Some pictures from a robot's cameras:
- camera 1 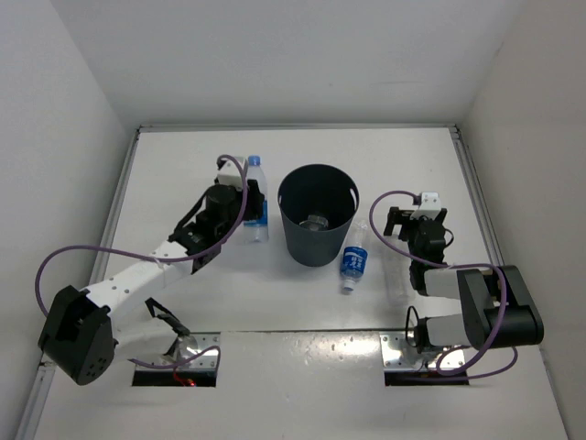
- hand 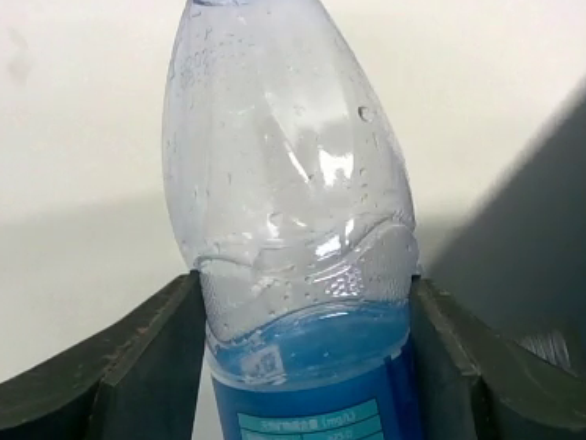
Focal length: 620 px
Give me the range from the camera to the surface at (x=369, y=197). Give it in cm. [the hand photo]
13.2
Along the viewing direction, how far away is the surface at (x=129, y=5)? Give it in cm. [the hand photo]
38.8
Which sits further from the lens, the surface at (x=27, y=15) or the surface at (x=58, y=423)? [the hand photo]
surface at (x=27, y=15)
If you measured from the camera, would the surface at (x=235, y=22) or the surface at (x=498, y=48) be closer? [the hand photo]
surface at (x=235, y=22)
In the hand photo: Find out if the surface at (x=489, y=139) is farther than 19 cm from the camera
yes
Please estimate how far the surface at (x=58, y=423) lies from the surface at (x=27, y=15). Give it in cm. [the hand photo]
36.4
